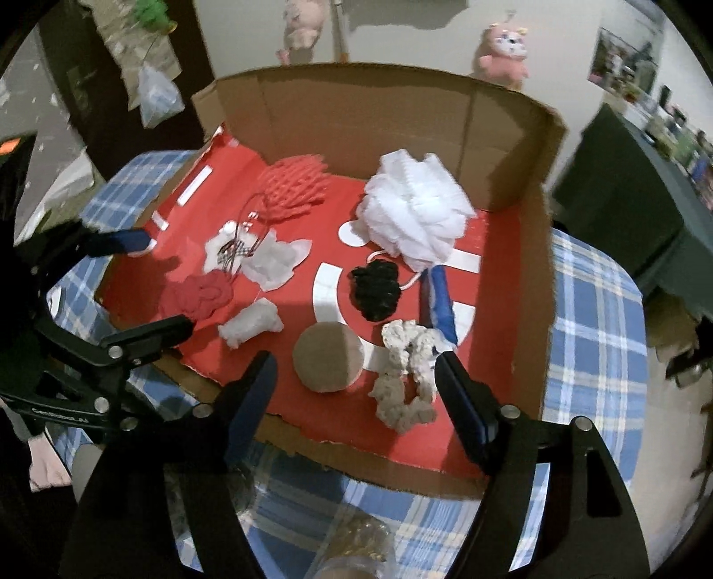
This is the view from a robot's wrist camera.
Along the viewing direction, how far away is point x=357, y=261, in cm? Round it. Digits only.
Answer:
25
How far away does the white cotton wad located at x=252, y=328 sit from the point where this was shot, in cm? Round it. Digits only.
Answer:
19
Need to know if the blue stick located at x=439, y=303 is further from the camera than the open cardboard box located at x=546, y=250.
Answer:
yes
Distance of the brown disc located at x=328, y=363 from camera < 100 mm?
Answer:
no
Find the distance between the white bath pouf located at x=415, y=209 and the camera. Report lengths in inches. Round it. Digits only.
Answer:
8
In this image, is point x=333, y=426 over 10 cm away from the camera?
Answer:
yes
